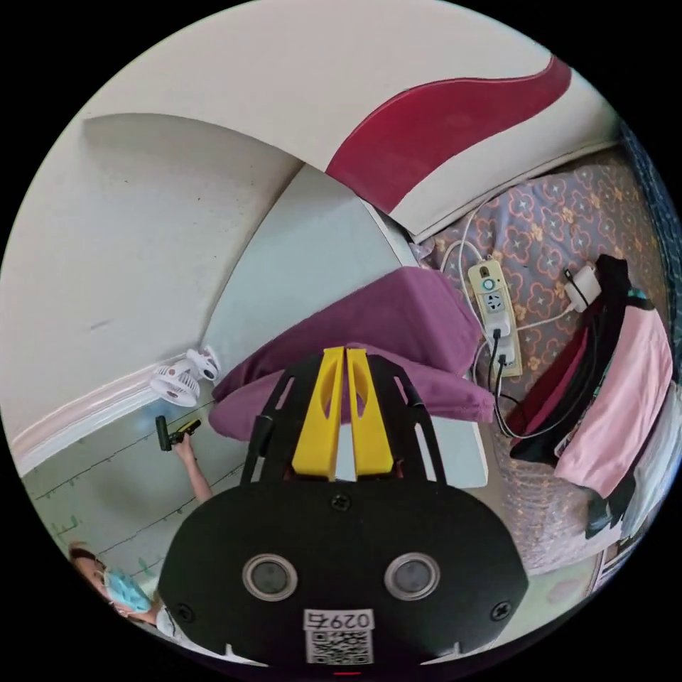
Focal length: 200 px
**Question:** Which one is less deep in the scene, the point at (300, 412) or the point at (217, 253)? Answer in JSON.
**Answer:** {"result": "point at (300, 412)"}

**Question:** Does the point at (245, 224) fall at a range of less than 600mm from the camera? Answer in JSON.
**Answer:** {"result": true}

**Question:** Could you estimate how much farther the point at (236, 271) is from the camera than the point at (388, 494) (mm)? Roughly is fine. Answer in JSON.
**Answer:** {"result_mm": 336}

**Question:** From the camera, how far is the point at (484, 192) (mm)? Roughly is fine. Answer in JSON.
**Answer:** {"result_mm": 253}

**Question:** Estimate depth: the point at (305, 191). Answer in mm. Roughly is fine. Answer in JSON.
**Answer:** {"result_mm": 235}

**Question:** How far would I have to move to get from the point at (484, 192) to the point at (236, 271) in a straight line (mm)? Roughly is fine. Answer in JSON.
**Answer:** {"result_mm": 537}

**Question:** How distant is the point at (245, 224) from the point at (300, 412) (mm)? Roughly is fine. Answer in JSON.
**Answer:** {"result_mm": 357}

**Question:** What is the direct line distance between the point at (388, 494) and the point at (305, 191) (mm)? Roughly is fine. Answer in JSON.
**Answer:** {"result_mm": 332}

